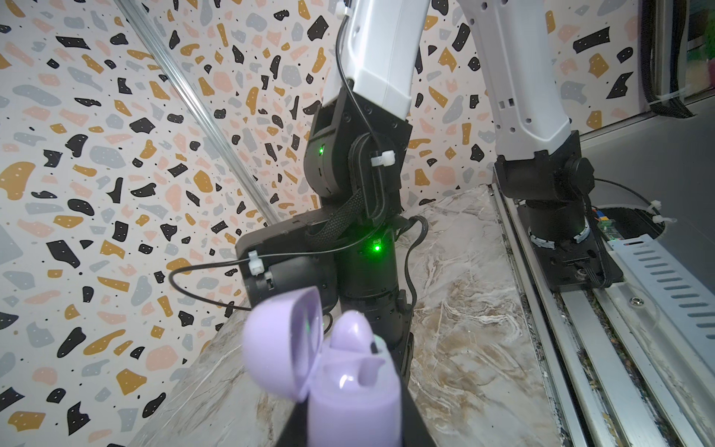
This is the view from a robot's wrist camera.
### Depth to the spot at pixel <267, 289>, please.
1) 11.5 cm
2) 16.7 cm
2

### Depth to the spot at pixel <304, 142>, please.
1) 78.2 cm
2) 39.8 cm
1

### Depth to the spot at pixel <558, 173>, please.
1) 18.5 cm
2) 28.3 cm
2

